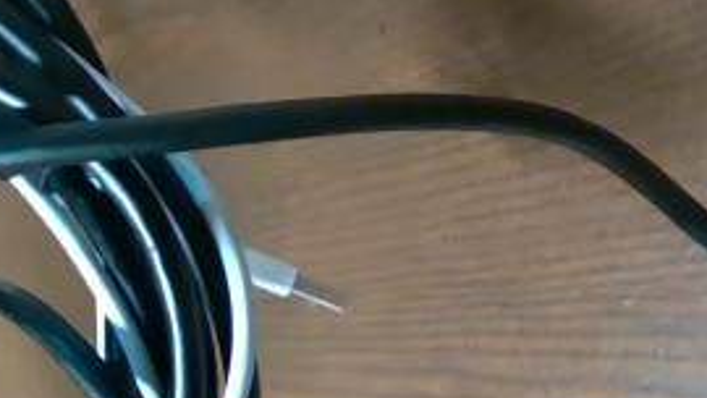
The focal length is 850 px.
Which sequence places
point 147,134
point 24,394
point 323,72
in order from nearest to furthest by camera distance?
point 147,134
point 323,72
point 24,394

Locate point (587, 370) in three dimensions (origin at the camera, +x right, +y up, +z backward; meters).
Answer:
(0.057, -0.043, -0.215)

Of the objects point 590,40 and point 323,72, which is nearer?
point 590,40

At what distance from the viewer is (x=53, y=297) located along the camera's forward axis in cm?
44.1

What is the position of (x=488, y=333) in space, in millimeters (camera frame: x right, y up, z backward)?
(36, -37, -236)

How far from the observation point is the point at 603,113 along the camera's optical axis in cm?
21.0

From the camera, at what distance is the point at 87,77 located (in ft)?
0.365

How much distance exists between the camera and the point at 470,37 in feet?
0.775

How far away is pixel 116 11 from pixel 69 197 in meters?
0.288

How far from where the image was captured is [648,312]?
0.667ft

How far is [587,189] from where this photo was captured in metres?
0.213

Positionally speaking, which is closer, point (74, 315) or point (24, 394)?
point (74, 315)

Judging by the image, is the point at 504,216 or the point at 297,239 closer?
the point at 504,216

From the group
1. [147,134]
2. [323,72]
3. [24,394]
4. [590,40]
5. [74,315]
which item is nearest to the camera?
[147,134]

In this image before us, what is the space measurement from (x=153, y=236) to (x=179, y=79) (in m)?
0.247

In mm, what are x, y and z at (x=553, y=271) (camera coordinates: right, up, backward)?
(49, -19, -220)

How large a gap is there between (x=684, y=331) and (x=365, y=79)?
0.117 m

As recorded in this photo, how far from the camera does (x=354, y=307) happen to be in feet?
0.899

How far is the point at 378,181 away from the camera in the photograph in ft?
0.862

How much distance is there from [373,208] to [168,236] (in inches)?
6.44

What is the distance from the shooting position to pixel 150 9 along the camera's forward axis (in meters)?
0.352

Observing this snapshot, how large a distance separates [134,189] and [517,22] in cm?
14.6
